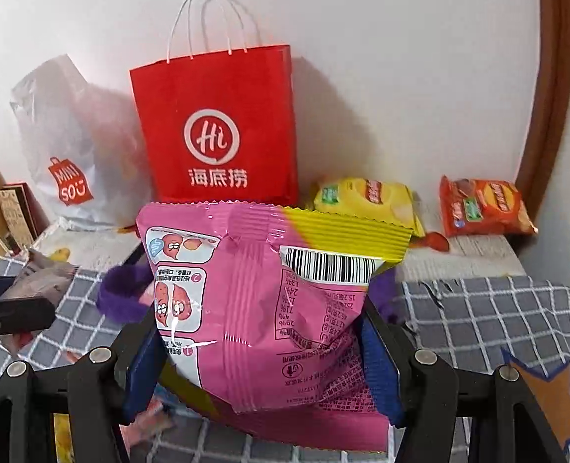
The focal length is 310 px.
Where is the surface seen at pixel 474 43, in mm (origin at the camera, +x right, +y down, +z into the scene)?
(321, -300, 362)

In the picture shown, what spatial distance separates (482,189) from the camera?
1.535ft

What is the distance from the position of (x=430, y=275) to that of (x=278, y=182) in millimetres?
251

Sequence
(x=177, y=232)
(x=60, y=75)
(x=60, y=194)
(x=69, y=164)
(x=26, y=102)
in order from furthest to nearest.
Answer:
(x=60, y=194) > (x=69, y=164) > (x=60, y=75) > (x=26, y=102) > (x=177, y=232)

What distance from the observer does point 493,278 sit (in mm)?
356

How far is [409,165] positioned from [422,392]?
0.517 meters

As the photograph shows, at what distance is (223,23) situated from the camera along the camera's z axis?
397mm

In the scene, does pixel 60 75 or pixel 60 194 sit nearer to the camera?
pixel 60 75

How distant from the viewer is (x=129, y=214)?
49.0 centimetres

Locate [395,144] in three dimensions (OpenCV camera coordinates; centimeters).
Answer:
(19.5, -14.9, 49.8)

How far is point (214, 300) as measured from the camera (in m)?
0.087

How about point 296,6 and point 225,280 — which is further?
point 296,6

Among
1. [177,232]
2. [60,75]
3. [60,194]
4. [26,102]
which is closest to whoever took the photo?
[177,232]

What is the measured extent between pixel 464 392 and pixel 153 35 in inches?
22.80

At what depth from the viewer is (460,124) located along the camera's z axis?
455mm

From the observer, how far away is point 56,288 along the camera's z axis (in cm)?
13.6

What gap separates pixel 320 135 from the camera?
0.506 metres

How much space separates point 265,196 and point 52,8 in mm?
593

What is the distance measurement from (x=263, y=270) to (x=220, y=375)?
3.4cm

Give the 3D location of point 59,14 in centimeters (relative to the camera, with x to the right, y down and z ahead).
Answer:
(-44.2, -43.0, 36.5)

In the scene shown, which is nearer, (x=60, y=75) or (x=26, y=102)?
(x=26, y=102)

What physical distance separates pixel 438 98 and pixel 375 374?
0.498 m

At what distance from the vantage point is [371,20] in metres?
0.374
